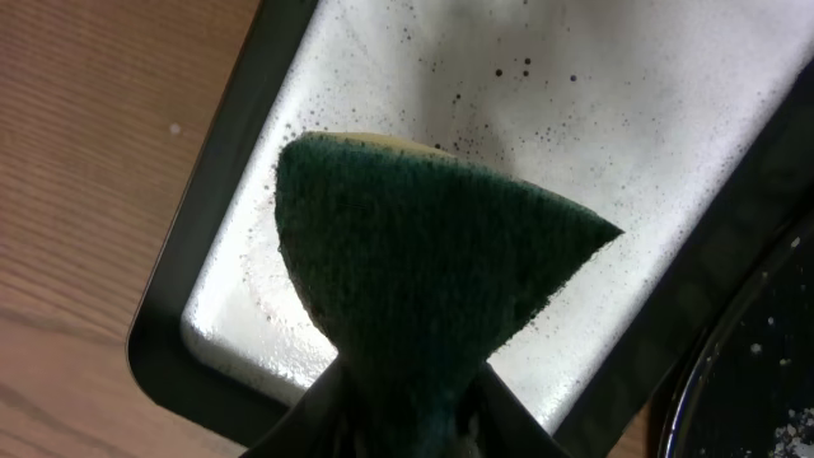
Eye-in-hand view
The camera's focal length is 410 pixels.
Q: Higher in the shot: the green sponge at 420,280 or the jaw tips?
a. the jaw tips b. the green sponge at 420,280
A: b.
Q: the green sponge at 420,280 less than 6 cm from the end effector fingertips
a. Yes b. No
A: a.
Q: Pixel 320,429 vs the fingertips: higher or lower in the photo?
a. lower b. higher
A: a.
